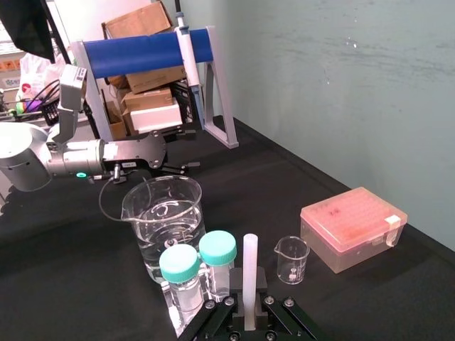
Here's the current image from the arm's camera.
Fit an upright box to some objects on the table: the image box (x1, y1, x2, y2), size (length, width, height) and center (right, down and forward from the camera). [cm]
- small glass beaker: [274, 236, 310, 285], [4.0, 3.7, 5.0], [8.1, 11.5, 35.1] cm

